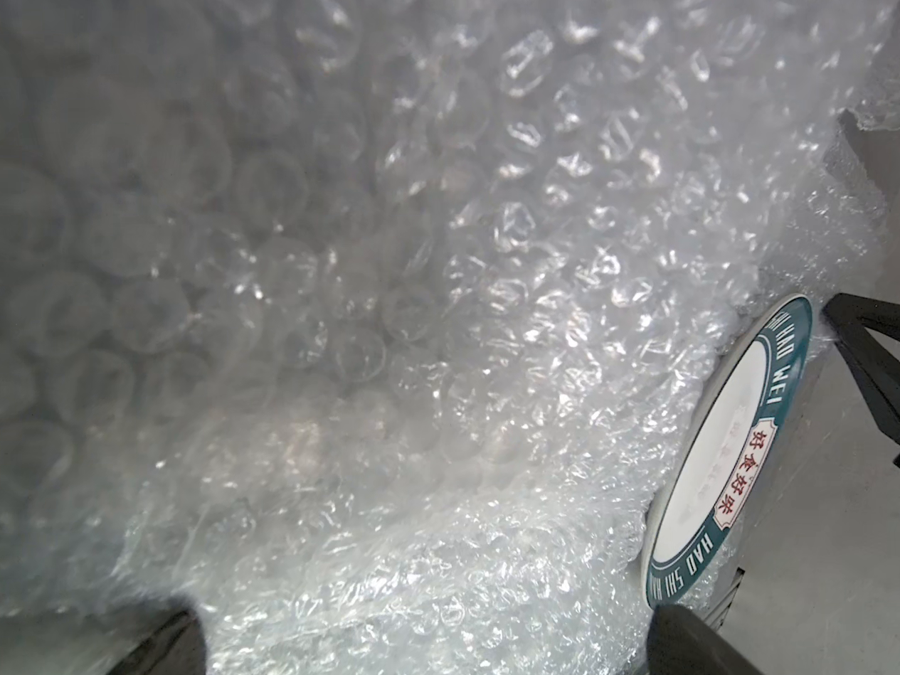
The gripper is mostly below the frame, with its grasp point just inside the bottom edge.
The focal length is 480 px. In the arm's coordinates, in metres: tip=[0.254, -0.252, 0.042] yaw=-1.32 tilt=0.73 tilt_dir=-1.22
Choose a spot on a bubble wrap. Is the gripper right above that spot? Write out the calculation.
Bubble wrap: pixel (258, 281)
Spot straight below the gripper: (356, 572)
Gap right in the picture: about -0.016 m
Gap up in the picture: about 0.068 m
Picture right, in the arm's axes = (cos(yaw), sin(yaw)) = (cos(-1.32), sin(-1.32)) = (0.248, -0.969)
Picture up, in the arm's axes = (-sin(yaw), cos(yaw)) = (0.969, 0.248)
Move = gap right * picture right + gap up * picture up = -0.016 * (0.248, -0.969) + 0.068 * (0.969, 0.248) = (0.062, 0.032) m
New position = tip + move = (0.254, -0.252) + (0.062, 0.032) = (0.316, -0.220) m
Distance to move = sqrt(0.062^2 + 0.032^2) = 0.070 m
Lined up (within 0.02 m)? 0.070 >= 0.02, so no
